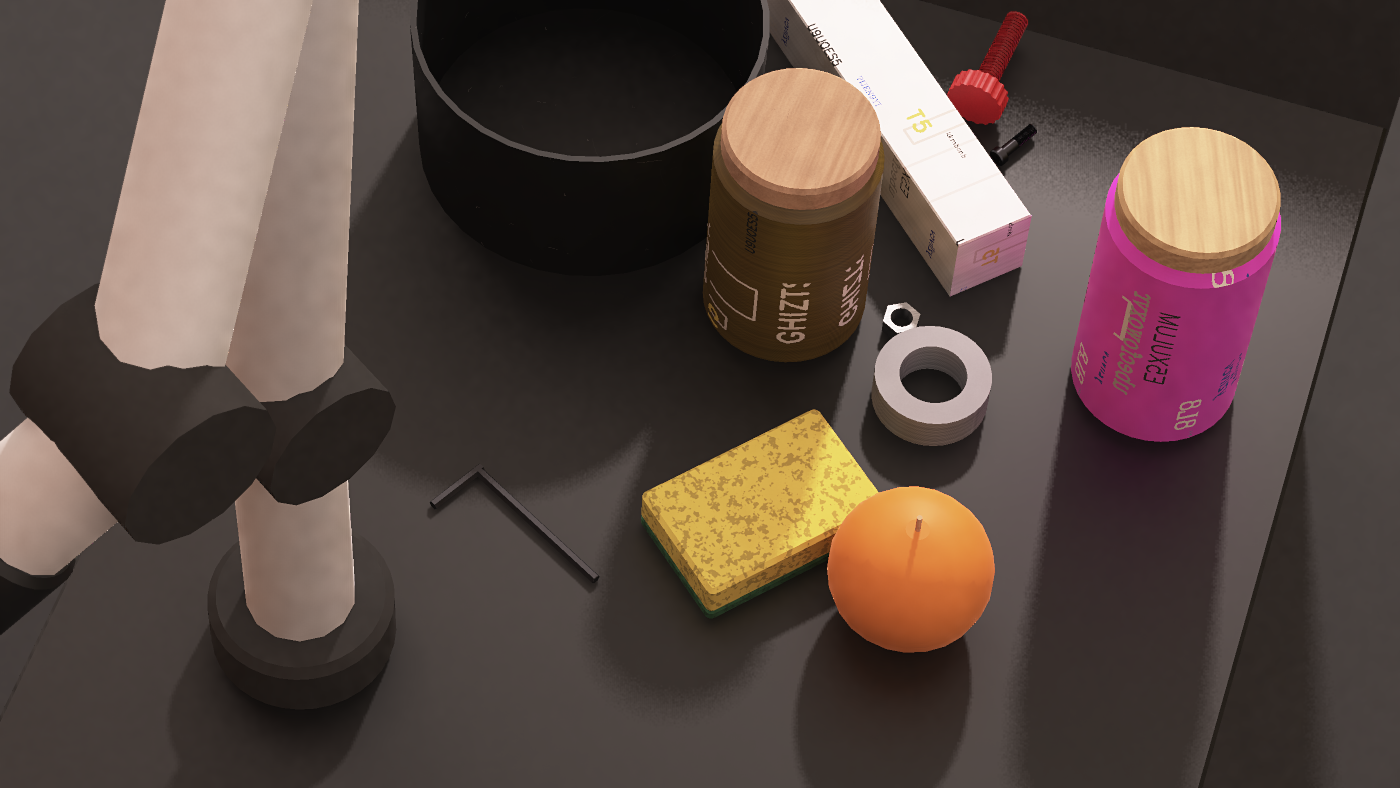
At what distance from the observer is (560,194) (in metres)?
1.794

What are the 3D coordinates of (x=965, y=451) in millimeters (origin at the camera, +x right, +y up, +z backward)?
(124, -27, -1804)

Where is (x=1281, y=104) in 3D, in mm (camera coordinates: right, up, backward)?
(291, 145, -1926)

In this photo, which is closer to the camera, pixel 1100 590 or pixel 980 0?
pixel 1100 590

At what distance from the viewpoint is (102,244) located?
9.209 ft

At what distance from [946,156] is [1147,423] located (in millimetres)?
165

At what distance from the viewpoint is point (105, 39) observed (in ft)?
9.550

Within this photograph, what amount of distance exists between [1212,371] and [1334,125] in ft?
0.710

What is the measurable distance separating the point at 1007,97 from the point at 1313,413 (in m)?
0.930

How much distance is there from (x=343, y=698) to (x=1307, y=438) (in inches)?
47.51

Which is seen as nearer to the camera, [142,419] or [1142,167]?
[142,419]

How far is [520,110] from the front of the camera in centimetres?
189.9

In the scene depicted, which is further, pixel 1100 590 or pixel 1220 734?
pixel 1220 734

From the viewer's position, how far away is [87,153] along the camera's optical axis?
2.851 m

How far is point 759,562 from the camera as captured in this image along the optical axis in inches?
68.40

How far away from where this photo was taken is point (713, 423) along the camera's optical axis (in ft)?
5.929

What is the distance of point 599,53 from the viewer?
1.920 meters

